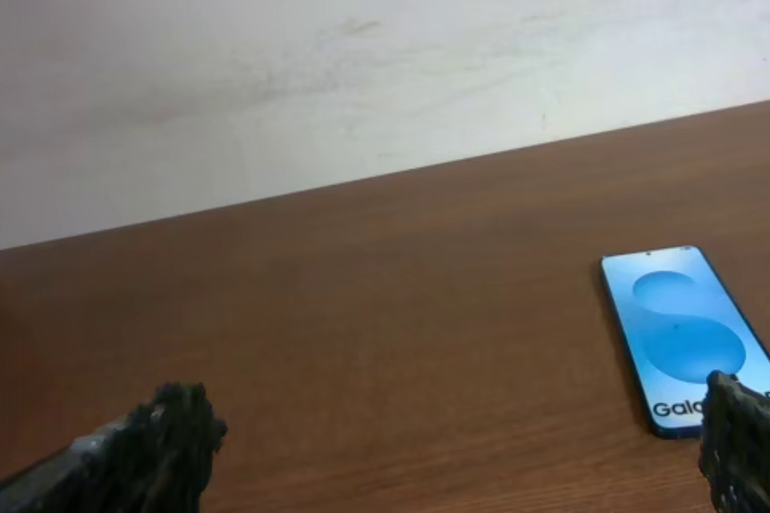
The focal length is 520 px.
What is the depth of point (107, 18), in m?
0.526
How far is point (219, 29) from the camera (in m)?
0.540
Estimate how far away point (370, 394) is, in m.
0.332
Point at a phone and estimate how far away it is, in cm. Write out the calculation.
Pixel: (689, 336)
Edges: (630, 358), (747, 320)
Size in the image = √((747 - 630)² + (358 - 320)²) = 123 px
Physical size ≈ 7.8 cm
Distance from the camera = focal length · physical size / size in the image = 520 · 7.8 / 123 = 33.0 cm
